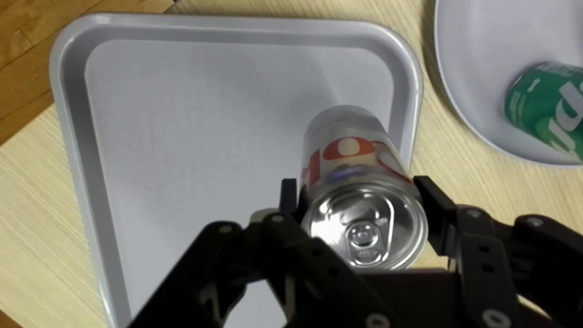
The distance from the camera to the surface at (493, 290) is 7.7 centimetres.
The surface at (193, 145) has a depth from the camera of 30.6 centimetres.
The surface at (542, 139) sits 24.6 centimetres from the camera.
